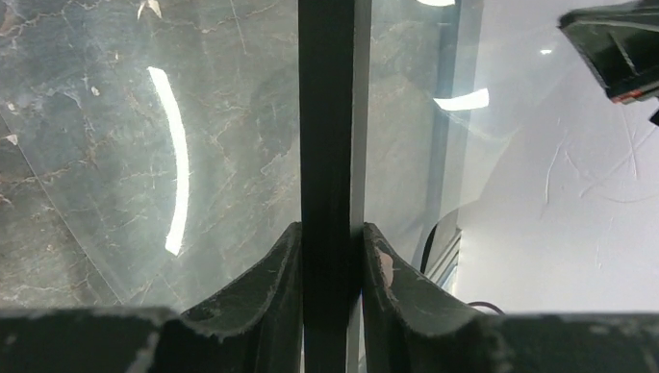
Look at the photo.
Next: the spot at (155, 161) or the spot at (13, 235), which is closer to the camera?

The spot at (13, 235).

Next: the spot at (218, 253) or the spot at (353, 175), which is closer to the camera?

The spot at (353, 175).

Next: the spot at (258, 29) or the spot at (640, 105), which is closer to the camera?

The spot at (258, 29).

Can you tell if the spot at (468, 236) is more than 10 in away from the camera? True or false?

True.

